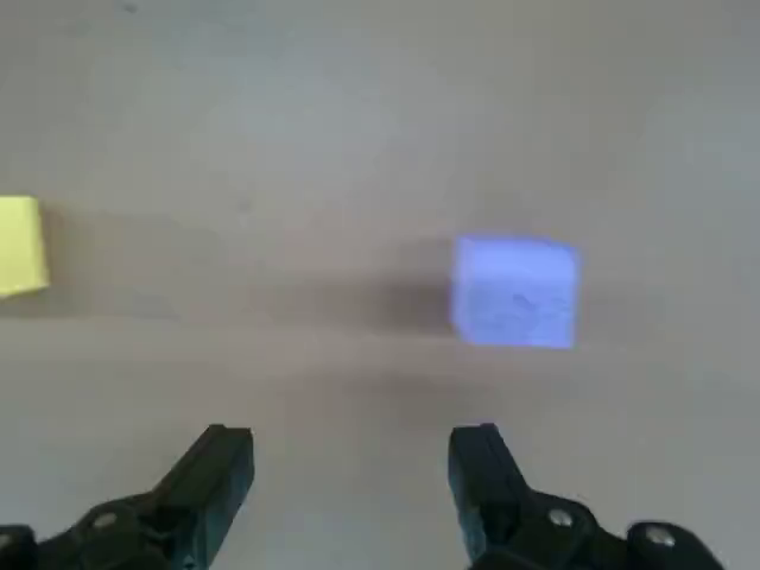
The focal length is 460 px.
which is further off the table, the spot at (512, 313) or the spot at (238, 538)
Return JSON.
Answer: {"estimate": "spot at (512, 313)"}
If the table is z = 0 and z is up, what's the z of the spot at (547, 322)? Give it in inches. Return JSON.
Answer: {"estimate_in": 2.4}
